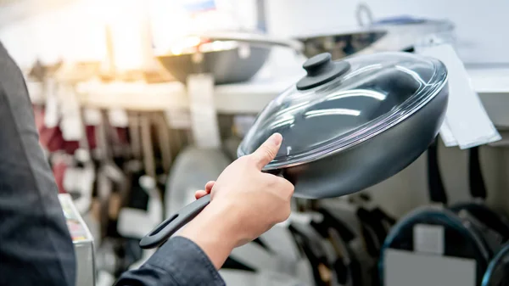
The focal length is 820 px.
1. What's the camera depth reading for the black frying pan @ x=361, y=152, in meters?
1.02m
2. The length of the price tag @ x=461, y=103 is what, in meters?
0.15m
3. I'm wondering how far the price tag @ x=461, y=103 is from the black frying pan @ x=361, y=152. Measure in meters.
0.24m
